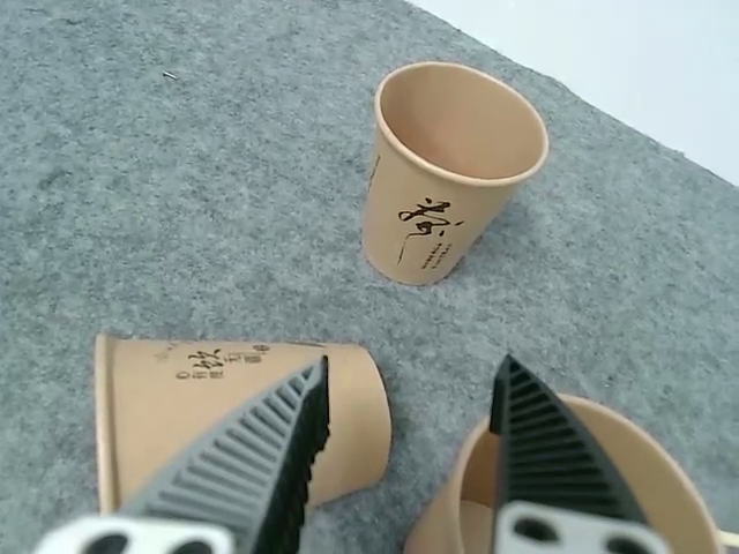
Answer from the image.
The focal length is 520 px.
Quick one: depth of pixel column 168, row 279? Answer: 21.3 centimetres
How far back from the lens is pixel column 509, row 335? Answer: 24.7 centimetres
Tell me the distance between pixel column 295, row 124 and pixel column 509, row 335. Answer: 16.7 centimetres
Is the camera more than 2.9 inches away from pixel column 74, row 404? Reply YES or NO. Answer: YES
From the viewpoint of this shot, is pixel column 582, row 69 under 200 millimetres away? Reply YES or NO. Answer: NO
